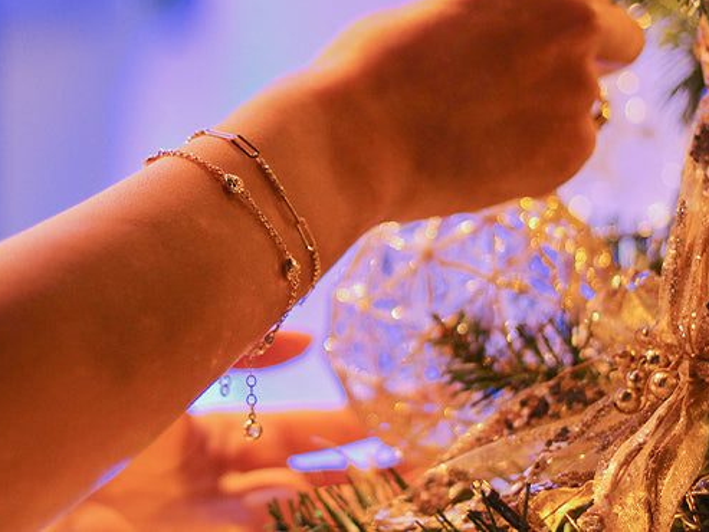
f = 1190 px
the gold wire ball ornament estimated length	9 cm.
